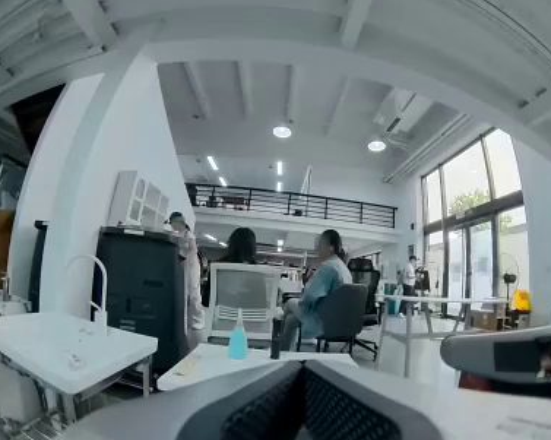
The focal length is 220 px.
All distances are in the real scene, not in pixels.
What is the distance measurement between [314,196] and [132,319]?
241.17 inches

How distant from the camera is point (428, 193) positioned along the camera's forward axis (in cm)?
543.2

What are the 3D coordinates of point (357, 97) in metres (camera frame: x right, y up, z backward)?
(1.996, 3.159, -5.082)

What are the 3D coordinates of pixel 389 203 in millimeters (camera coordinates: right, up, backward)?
(3658, 585, -6609)

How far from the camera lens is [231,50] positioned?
138.7 cm

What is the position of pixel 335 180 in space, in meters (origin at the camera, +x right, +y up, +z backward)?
(1.893, 1.286, -6.883)

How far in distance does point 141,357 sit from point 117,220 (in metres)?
2.224

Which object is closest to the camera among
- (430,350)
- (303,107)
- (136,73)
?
(136,73)

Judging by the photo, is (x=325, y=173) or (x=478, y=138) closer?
(x=478, y=138)

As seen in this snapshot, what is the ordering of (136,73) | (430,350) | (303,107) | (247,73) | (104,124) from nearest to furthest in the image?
(104,124) < (136,73) < (430,350) < (247,73) < (303,107)

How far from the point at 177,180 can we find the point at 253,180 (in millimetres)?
3699

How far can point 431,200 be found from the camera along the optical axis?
5255mm

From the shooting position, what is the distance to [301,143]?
683.5cm

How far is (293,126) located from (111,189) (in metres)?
5.593

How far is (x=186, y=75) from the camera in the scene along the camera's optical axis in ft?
17.615

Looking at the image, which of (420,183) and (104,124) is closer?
(104,124)

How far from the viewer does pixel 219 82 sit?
5.726m

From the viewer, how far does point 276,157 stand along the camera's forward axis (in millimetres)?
6840

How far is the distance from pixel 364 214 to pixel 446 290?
3221 millimetres

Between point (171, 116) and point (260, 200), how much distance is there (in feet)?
13.273

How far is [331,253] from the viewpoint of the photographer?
1796 mm

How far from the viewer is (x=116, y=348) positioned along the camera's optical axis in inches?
25.19

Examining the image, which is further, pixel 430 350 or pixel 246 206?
pixel 246 206
